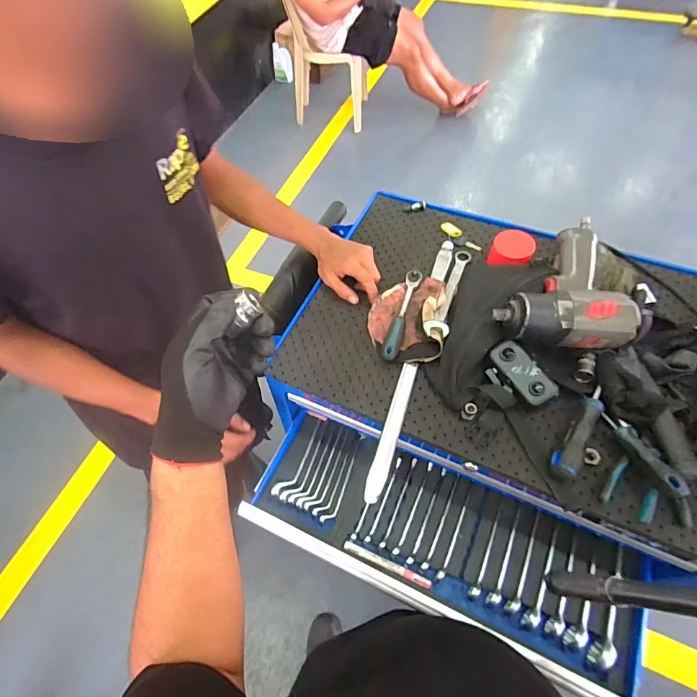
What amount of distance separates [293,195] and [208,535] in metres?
2.290

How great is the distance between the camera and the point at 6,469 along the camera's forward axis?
151.8 centimetres

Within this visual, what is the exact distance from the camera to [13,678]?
114.1 centimetres

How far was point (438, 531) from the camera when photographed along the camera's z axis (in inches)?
25.78

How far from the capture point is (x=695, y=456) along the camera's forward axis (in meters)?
0.530

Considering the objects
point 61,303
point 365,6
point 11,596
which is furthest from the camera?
point 365,6

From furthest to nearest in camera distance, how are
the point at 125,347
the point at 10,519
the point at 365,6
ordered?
the point at 365,6 → the point at 10,519 → the point at 125,347

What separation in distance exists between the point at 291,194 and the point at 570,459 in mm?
2208

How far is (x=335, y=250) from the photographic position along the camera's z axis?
0.719 meters

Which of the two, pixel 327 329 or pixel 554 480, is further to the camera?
pixel 327 329

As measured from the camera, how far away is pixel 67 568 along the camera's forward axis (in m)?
1.313

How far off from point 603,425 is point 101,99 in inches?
28.75

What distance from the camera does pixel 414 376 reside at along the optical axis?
62.0 centimetres

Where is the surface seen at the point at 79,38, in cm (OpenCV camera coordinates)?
(-27.6, -31.4, 42.9)

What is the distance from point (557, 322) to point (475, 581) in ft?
1.308

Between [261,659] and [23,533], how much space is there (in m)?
1.124

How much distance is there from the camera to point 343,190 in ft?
7.793

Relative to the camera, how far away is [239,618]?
358 mm

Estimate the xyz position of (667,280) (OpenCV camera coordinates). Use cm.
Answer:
(50.1, -10.3, 71.1)

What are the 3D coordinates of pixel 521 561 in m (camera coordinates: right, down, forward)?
(0.263, 0.330, 0.631)

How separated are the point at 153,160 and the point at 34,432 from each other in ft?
5.307

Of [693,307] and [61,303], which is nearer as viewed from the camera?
[61,303]

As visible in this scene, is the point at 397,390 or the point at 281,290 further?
the point at 281,290
